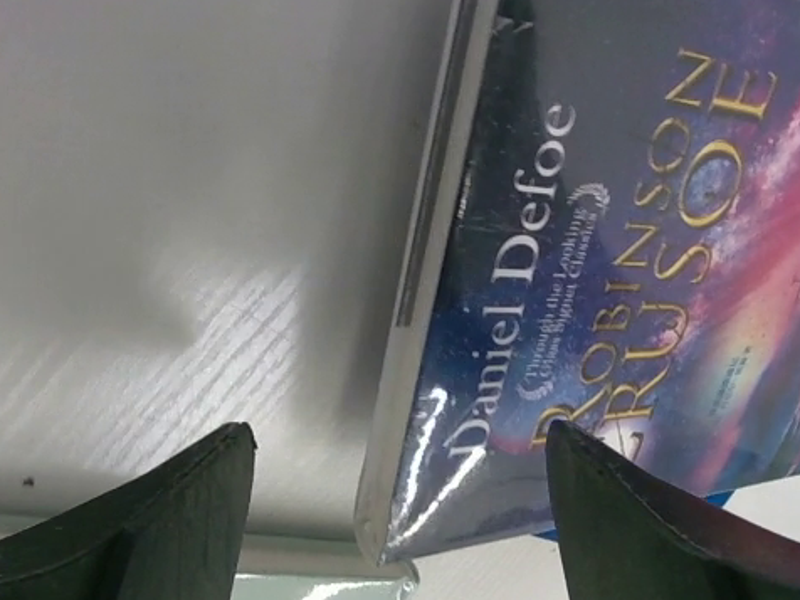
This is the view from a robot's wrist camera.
* **the dark blue-purple book at [666, 246] horizontal side vs hand:** Right
* **camera range to the dark blue-purple book at [666, 246]:** 163 millimetres
